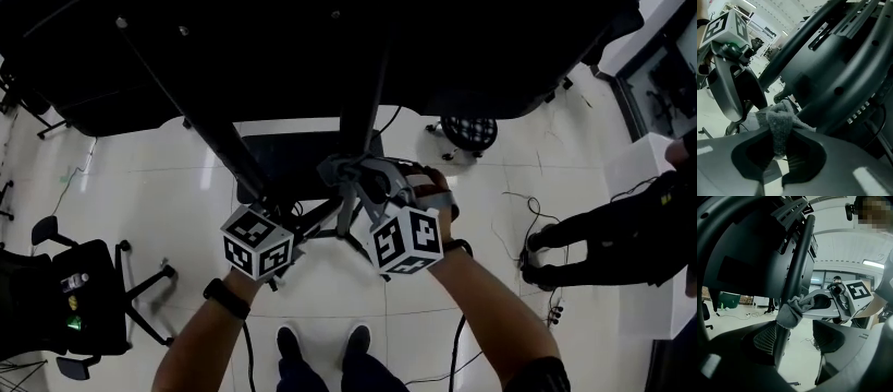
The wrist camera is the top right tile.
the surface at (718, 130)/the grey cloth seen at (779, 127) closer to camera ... the grey cloth seen at (779, 127)
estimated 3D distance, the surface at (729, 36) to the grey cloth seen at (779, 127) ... 13.8 cm
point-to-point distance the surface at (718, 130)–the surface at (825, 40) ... 126.3 cm
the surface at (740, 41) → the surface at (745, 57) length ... 3.7 cm
